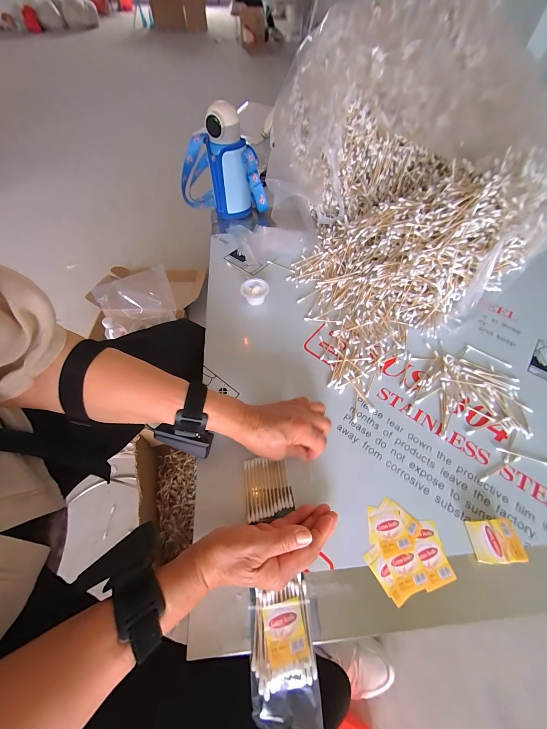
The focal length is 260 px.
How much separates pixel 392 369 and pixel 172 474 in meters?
0.637

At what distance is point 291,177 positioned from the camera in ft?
1.885

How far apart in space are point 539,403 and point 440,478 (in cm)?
21.5

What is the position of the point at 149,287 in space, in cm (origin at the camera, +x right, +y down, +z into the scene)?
(-48.0, -29.9, 101.0)

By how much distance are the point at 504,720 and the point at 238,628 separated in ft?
2.394

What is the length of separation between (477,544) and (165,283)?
1157 mm

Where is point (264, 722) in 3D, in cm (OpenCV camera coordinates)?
(-0.8, 31.9, 23.3)

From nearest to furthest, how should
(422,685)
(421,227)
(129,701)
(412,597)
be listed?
(129,701)
(412,597)
(421,227)
(422,685)

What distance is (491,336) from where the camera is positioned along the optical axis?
0.482 metres

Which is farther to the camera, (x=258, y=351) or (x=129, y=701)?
(x=258, y=351)

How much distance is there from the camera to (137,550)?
25.7cm

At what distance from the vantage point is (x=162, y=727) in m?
0.225

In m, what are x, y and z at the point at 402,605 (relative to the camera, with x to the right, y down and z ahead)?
(0.138, 0.259, 0.282)

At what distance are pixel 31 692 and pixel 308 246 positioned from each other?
679mm

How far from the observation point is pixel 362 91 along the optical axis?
52.1 cm

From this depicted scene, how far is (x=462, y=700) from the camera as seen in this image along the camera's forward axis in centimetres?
55.1

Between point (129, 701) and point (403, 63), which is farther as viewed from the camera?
point (403, 63)

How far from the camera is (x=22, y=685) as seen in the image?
0.586ft

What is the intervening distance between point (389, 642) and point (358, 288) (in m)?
0.795

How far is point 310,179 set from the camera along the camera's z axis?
60.6cm

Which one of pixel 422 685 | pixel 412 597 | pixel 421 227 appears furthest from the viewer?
pixel 422 685

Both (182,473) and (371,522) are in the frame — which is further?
(182,473)

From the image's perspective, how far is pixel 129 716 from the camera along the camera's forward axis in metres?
0.226
